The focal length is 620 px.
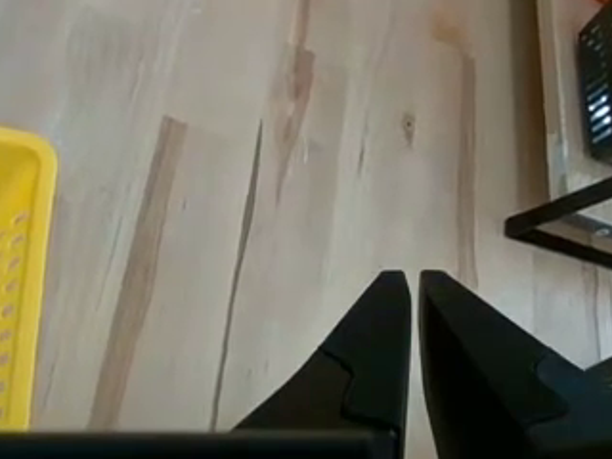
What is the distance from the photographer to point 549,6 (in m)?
0.365

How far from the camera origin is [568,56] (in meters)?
0.352

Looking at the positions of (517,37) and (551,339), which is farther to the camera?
(517,37)

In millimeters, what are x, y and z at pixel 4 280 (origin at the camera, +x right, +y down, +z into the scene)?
(-90, 15, 197)

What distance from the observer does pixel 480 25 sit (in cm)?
39.5

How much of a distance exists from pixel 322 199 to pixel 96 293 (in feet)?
0.362

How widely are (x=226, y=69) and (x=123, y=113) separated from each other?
5.5cm

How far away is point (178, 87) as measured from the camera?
11.05 inches

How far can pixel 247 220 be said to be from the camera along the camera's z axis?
27.9cm

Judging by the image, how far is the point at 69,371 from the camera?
9.04 inches

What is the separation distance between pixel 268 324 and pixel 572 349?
0.622ft

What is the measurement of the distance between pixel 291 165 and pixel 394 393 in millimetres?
238

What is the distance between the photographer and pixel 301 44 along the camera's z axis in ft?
1.050

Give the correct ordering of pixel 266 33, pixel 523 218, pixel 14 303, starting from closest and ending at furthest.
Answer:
pixel 14 303 → pixel 266 33 → pixel 523 218

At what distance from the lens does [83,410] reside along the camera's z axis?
228mm

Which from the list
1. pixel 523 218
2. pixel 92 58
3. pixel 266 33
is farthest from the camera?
pixel 523 218

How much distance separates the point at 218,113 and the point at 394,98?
106 mm

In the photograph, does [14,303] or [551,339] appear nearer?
[14,303]

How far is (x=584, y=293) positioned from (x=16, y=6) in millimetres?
332

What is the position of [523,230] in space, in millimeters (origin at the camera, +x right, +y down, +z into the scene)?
(123, 1, 344)

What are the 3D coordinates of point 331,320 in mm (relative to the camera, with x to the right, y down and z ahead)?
(12, 41, 284)

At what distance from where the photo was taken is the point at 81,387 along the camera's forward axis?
0.230 metres

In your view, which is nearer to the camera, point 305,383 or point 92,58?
point 305,383
